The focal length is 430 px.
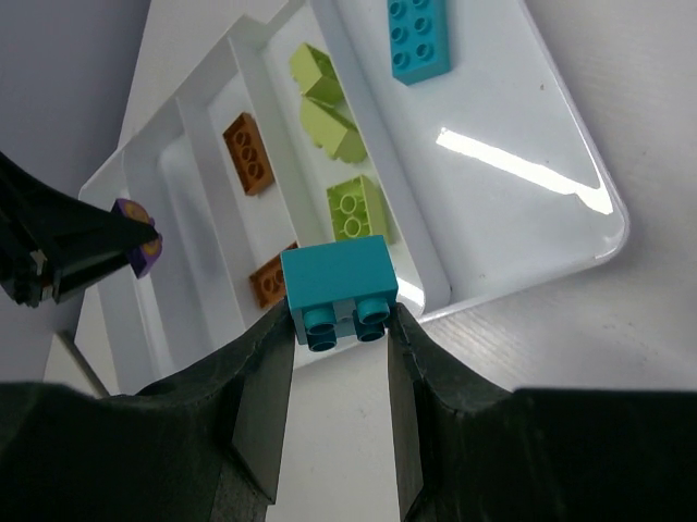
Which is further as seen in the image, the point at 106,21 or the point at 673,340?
the point at 106,21

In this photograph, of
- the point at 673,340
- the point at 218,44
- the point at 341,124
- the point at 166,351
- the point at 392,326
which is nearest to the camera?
the point at 392,326

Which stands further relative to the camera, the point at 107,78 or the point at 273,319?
the point at 107,78

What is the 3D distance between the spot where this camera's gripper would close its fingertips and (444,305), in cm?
12.4

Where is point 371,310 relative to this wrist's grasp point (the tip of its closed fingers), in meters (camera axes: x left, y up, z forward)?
(-0.010, 0.003, -0.021)

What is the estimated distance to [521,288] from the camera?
9.59 inches

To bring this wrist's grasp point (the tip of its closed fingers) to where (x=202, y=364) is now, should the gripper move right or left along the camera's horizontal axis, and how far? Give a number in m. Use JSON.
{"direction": "left", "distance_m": 0.028}

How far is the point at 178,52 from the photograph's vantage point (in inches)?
17.09

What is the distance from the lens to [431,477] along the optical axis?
6.0cm

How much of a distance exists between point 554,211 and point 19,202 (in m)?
0.34

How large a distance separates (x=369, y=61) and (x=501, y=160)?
121mm

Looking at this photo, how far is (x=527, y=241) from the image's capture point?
242 millimetres

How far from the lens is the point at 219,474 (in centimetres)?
6.9

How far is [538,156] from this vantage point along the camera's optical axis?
0.776 feet

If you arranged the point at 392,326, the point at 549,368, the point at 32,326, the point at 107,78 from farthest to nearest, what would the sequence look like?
the point at 32,326 → the point at 107,78 → the point at 549,368 → the point at 392,326

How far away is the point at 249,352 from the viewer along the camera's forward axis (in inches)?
3.77

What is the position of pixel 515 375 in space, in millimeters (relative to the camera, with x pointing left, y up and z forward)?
(-93, -69, 250)

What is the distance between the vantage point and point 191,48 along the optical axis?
0.42 meters

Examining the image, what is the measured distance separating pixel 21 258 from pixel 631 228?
0.36m

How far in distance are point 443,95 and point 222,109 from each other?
0.706 feet

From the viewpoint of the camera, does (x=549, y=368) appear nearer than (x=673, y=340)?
No

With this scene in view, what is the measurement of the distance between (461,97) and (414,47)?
4.1 cm

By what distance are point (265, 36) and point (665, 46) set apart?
27.5 centimetres

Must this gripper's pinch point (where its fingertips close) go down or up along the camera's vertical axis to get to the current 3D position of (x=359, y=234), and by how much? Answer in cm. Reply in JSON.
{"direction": "up", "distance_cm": 3.4}

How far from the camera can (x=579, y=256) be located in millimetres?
226

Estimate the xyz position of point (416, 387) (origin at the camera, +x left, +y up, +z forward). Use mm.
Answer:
(-11, -23, 76)

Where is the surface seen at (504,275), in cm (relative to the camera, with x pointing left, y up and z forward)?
(-8.6, -1.0, 25.0)
